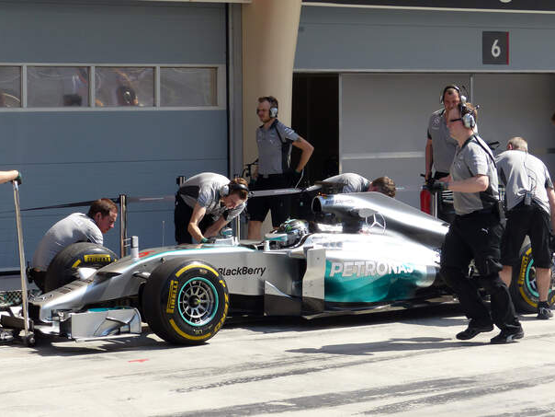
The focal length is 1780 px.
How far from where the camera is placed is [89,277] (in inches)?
558

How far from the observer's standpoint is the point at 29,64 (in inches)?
823

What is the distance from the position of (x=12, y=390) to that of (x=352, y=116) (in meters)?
14.6

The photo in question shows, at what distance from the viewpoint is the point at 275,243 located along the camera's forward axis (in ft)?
49.9

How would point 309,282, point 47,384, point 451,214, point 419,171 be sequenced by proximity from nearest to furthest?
point 47,384 → point 309,282 → point 451,214 → point 419,171

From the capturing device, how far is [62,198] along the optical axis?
839 inches

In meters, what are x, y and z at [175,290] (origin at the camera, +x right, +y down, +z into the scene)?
(-0.76, 0.61, 13.28)

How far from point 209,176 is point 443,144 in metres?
3.28

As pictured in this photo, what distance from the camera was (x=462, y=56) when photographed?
25676 mm

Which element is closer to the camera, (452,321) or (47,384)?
(47,384)

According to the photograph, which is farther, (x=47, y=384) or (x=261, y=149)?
(x=261, y=149)

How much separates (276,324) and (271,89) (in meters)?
7.52

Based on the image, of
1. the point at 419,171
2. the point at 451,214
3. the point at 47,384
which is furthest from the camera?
the point at 419,171

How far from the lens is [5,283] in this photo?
1999 centimetres

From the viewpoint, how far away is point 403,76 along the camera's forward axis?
2570 centimetres

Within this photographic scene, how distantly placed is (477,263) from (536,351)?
838 mm

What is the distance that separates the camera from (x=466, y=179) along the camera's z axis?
539 inches

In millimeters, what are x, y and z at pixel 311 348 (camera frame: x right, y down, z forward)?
(259, 1052, 13412)

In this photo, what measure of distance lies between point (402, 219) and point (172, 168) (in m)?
7.05

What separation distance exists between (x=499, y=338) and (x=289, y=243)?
231 cm

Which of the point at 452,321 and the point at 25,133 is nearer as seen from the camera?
the point at 452,321

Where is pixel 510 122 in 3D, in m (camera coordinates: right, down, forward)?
(3.63, -1.33, 27.81)

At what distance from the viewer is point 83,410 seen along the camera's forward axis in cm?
1023
